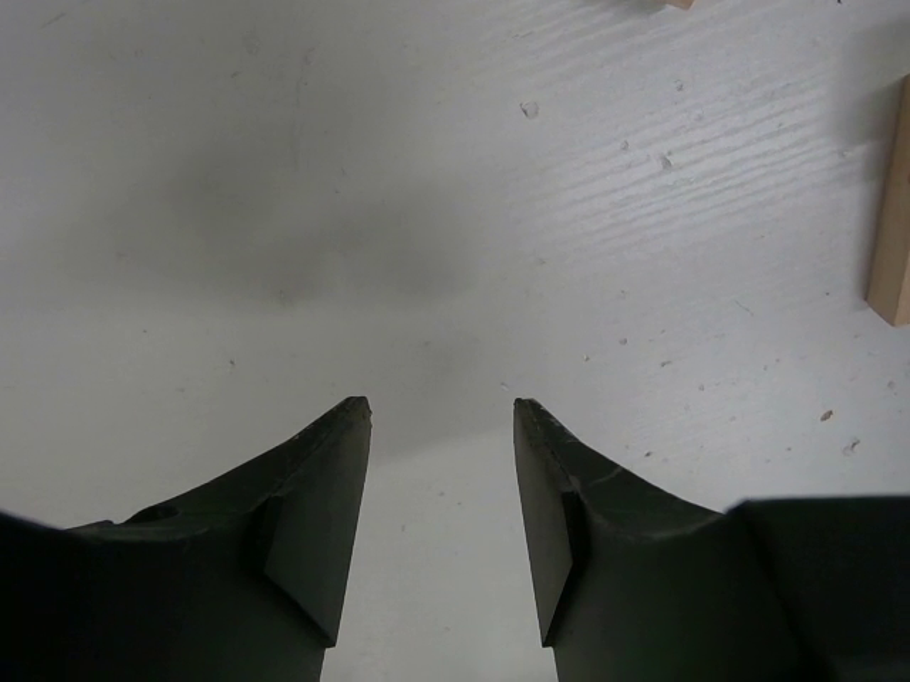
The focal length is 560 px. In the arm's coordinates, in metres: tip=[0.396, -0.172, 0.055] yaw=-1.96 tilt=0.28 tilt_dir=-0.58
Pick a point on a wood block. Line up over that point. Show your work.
Wood block: pixel (889, 284)
Spot straight below the gripper: (434, 328)
Error right in the picture ~ 0.140 m
Error up in the picture ~ 0.016 m
Picture right, in the arm's axes = (cos(yaw), sin(yaw)) = (cos(-1.96), sin(-1.96)) = (-0.379, -0.925)
Picture up, in the arm's axes = (-sin(yaw), cos(yaw)) = (0.925, -0.379)
Move = error right * picture right + error up * picture up = 0.140 * (-0.379, -0.925) + 0.016 * (0.925, -0.379) = (-0.038, -0.136) m
Target = tip + move = (0.396, -0.172) + (-0.038, -0.136) = (0.358, -0.308) m
Distance to move = sqrt((-0.038)**2 + (-0.136)**2) = 0.141 m
Lined up before moving (within 0.02 m)? 0.141 >= 0.02, so no
